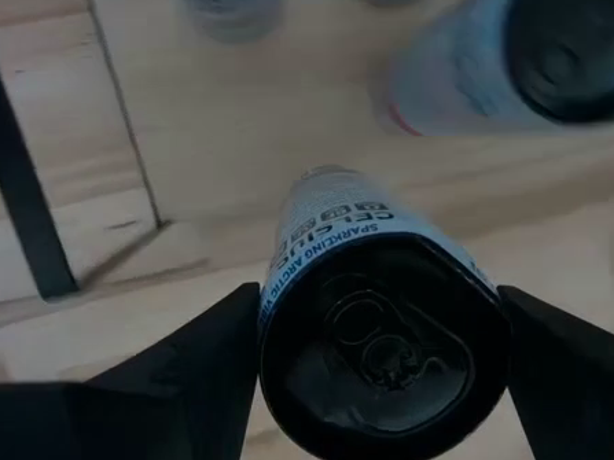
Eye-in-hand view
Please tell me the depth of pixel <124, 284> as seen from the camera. 12.8in
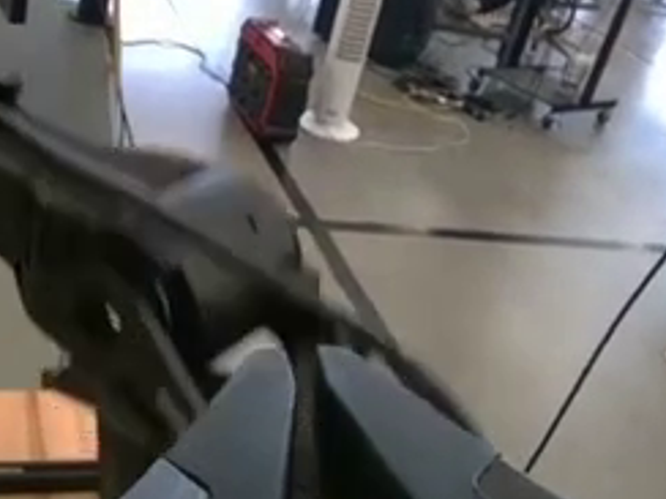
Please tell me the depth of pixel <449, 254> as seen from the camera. 127.8in
